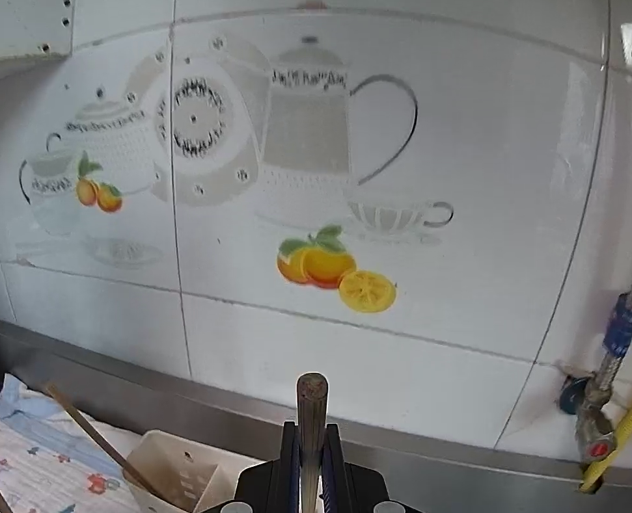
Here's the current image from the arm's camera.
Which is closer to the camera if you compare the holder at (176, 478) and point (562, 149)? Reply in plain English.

Of the holder at (176, 478) and point (562, 149), the one in front from the camera's view is point (562, 149).

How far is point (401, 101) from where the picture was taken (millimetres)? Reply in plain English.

The distance from the camera to point (401, 101) is 263 millimetres.

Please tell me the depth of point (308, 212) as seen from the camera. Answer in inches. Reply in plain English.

The estimated depth of point (308, 212) from the camera is 12.2 inches.

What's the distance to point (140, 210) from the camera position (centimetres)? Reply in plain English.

The range from the camera to point (140, 210) is 34.9 centimetres.

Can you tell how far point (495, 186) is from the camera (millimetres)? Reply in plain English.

Point (495, 186) has a depth from the camera of 265 millimetres.

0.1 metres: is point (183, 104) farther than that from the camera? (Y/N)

Y

